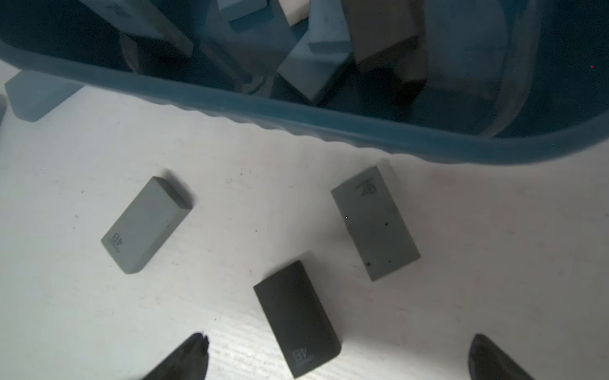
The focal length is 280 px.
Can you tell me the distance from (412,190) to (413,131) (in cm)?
6.7

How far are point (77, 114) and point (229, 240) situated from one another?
0.411 ft

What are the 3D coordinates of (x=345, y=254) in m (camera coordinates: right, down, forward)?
(0.021, 0.030, 0.138)

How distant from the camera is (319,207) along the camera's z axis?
0.143 m

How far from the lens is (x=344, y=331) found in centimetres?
13.5

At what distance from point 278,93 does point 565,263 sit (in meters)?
0.156

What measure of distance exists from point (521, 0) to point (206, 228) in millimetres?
192

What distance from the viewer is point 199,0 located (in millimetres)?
169

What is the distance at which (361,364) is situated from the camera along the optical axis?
132mm

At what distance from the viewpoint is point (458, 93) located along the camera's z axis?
0.421 ft

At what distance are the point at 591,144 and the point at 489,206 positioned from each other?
0.066 metres

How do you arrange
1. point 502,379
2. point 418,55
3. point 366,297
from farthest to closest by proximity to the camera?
1. point 366,297
2. point 418,55
3. point 502,379

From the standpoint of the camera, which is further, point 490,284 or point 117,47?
point 117,47

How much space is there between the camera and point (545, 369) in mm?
111

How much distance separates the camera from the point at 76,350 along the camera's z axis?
0.564 feet

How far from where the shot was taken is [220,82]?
0.160 m

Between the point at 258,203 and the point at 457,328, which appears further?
the point at 258,203

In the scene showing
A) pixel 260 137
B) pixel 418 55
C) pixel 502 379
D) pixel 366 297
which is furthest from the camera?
pixel 260 137

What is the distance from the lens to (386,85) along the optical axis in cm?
13.7

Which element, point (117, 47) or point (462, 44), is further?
point (117, 47)

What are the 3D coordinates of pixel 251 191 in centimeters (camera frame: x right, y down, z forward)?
(-2.8, 0.1, 15.4)

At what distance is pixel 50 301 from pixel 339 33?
21.5 cm

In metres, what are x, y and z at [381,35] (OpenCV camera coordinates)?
(0.031, -0.057, 0.108)
